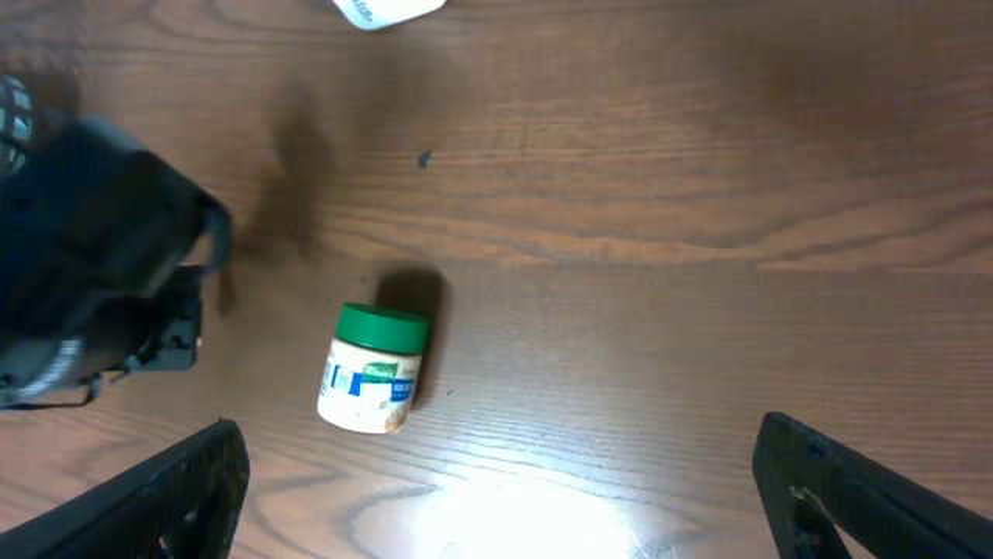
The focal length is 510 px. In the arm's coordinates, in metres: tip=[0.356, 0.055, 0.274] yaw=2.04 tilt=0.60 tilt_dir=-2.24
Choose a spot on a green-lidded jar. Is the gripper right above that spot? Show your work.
Green-lidded jar: at (380, 334)
Spot straight below the gripper: (601, 366)
Offset right in the picture ≈ -0.144 m
Offset up in the picture ≈ 0.023 m
Picture right, in the arm's axes = (cos(yaw), sin(yaw)) = (cos(2.04), sin(2.04)) = (-0.452, 0.892)
Picture up, in the arm's axes = (-sin(yaw), cos(yaw)) = (-0.892, -0.452)
Move = offset right · picture right + offset up · picture up = -0.144 · (-0.452, 0.892) + 0.023 · (-0.892, -0.452) = (0.045, -0.139) m
Target = tip + move = (0.356, 0.055) + (0.045, -0.139) = (0.401, -0.084) m
Distance to move = √(0.045² + (-0.139)²) = 0.146 m
Lined up (within 0.02 m)? 0.146 ≥ 0.02, so no
